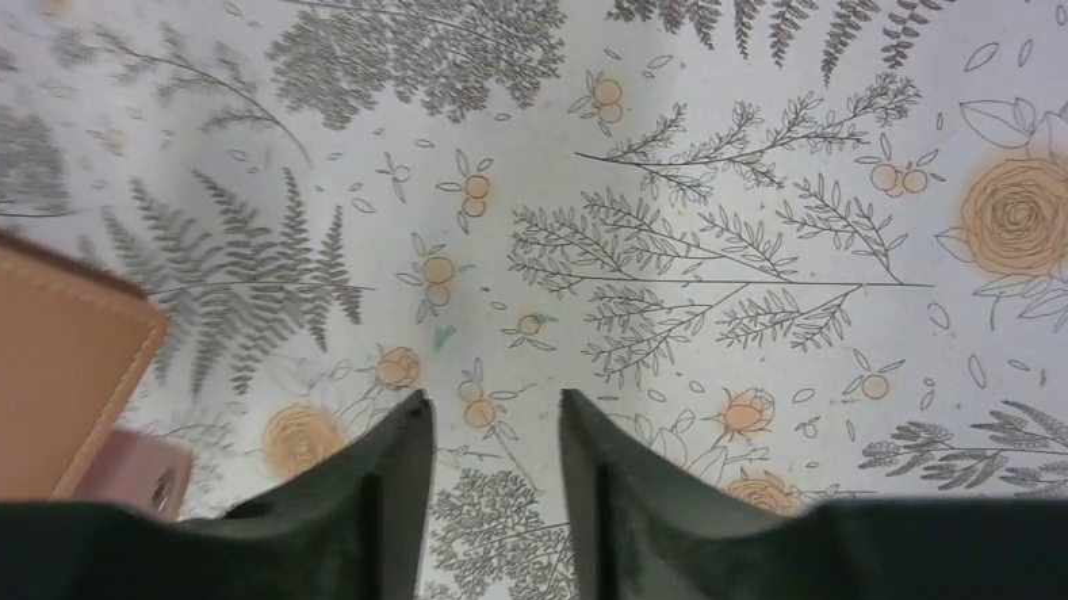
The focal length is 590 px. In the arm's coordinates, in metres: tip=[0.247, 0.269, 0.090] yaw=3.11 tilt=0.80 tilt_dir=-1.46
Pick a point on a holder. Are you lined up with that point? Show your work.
Holder: at (15, 366)
Going straight down, the gripper lands at: (531, 359)
Error right in the image ≈ -0.095 m
Error up in the image ≈ 0.013 m
Image right, in the arm's axes = (cos(yaw), sin(yaw)) = (cos(3.11), sin(3.11)) = (-1.000, 0.032)
Image up, in the arm's axes = (-sin(yaw), cos(yaw)) = (-0.032, -1.000)
Move = error right * image right + error up * image up = -0.095 * (-1.000, 0.032) + 0.013 * (-0.032, -1.000) = (0.095, -0.016) m
Target = tip + move = (0.247, 0.269) + (0.095, -0.016) = (0.342, 0.253) m
Length of the move = sqrt(0.095^2 + (-0.016)^2) = 0.096 m
Lined up (within 0.02 m)? 0.096 >= 0.02, so no
